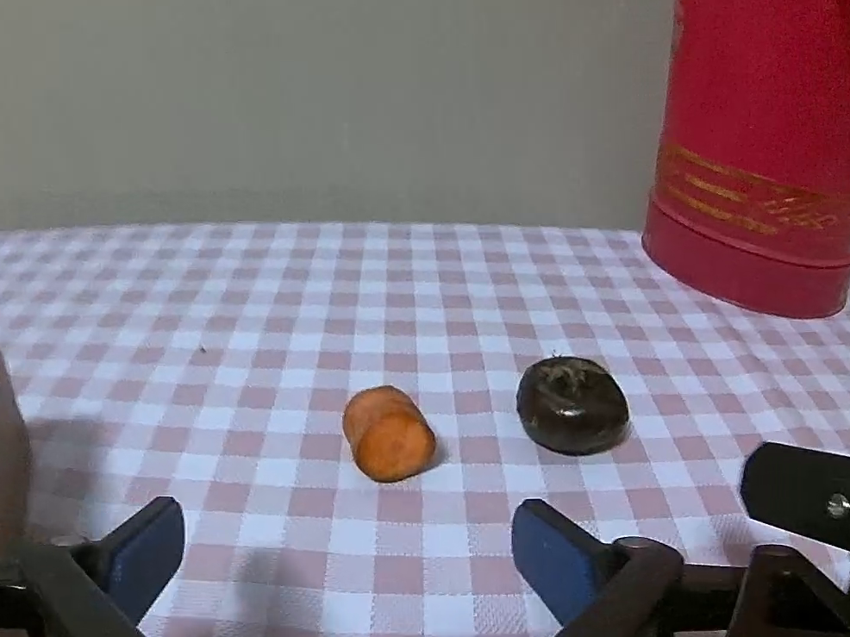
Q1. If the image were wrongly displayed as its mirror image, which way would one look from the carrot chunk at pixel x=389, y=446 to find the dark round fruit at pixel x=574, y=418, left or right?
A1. left

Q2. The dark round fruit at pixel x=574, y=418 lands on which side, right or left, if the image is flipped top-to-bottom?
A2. right

